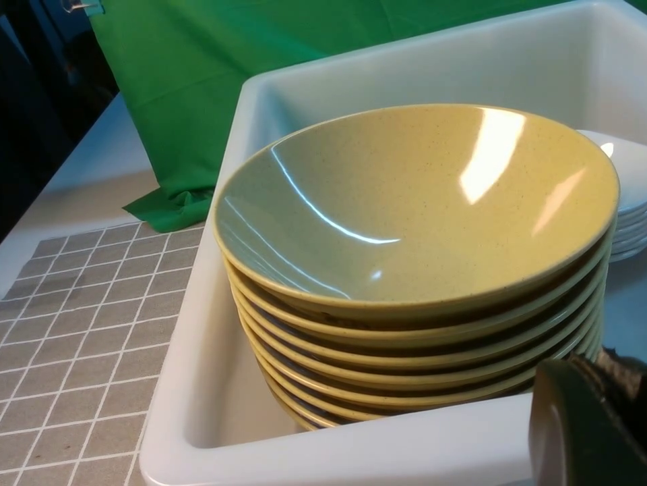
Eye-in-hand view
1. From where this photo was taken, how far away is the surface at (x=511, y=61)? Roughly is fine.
approximately 63 cm
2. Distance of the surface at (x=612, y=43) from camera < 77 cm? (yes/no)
yes
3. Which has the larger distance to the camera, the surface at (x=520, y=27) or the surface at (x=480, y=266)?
the surface at (x=520, y=27)
